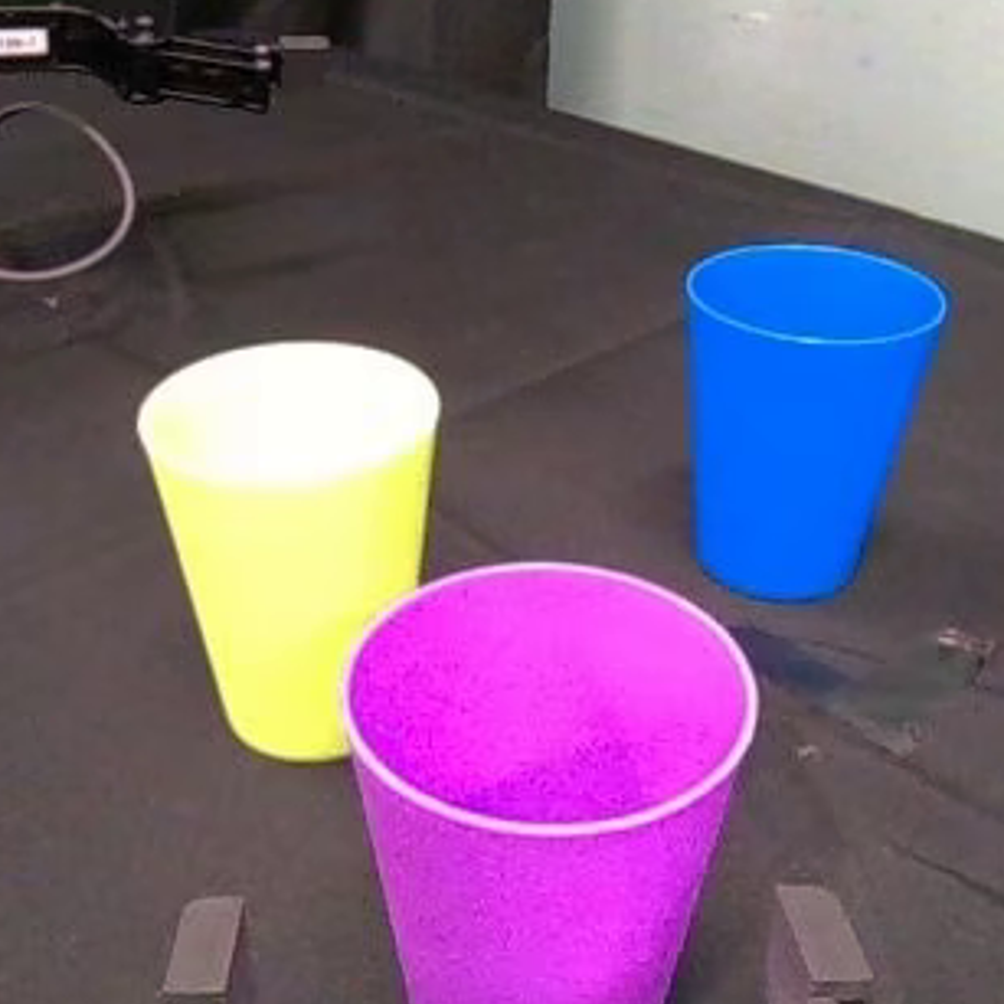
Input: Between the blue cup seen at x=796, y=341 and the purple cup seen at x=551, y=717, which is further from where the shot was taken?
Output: The blue cup
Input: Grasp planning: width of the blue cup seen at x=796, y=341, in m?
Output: 0.053 meters
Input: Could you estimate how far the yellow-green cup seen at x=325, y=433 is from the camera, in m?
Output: 0.304 meters
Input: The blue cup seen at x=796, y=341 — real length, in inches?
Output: 3.7 inches
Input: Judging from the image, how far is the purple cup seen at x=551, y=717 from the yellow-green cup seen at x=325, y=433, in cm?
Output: 10.0 centimeters
